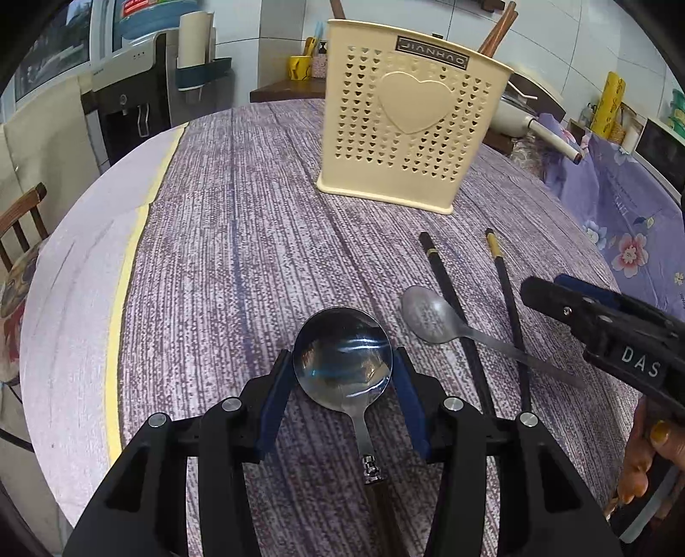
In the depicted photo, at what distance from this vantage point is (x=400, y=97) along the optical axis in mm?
151

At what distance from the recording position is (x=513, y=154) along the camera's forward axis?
585 millimetres

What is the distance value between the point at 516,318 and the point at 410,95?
178mm

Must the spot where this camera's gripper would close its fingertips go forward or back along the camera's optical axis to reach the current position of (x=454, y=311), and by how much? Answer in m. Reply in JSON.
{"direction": "forward", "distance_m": 0.029}

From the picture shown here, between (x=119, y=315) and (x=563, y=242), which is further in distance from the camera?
(x=563, y=242)

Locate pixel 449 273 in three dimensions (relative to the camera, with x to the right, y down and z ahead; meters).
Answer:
(0.078, -0.010, 0.182)

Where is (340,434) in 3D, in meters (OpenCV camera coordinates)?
(-0.001, 0.068, 0.108)

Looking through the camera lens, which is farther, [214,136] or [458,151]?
[214,136]

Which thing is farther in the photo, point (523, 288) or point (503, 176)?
point (503, 176)

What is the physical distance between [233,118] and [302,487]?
503 mm

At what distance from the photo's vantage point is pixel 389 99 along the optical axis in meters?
0.153

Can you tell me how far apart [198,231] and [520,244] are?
298 mm

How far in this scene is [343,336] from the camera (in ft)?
0.376

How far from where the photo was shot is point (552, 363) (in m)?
0.141

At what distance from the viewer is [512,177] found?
0.347 m

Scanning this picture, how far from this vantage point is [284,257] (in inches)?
6.77

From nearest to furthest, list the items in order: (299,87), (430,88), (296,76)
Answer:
1. (430,88)
2. (299,87)
3. (296,76)

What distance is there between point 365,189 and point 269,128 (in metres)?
0.222

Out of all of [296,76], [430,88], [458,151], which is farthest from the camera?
[296,76]

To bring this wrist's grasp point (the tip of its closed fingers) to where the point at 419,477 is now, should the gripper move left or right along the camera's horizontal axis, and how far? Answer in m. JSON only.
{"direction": "right", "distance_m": 0.036}

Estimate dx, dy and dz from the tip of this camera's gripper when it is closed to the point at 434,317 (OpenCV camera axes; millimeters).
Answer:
(57, -16, 25)

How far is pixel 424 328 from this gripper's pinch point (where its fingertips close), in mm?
53

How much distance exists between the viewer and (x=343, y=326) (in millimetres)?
117

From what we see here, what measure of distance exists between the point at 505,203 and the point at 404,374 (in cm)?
29.2

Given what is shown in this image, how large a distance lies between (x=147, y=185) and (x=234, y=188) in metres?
0.122

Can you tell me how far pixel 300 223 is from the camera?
0.643 ft

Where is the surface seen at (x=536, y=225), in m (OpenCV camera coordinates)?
(0.243, -0.078, 0.259)
